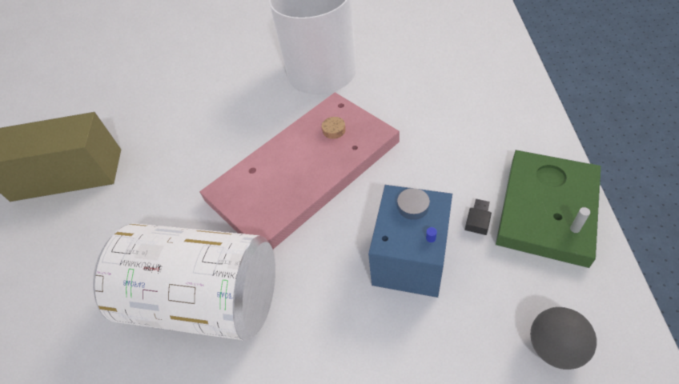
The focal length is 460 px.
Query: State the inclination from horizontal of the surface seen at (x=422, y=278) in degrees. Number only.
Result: 90
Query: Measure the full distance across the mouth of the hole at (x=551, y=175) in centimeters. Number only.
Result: 2.4
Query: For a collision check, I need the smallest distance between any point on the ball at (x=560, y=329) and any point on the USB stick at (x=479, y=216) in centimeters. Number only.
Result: 7.9
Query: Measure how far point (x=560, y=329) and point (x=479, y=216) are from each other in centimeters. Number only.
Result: 11.4
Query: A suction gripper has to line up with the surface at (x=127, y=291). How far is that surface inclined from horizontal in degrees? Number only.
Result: 44
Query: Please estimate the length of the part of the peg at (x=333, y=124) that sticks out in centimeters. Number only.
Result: 0.8
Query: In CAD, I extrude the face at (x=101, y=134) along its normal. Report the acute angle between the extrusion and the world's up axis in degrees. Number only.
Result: 90
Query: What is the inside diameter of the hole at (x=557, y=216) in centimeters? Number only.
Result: 0.7
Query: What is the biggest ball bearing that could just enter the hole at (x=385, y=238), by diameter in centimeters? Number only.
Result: 0.5
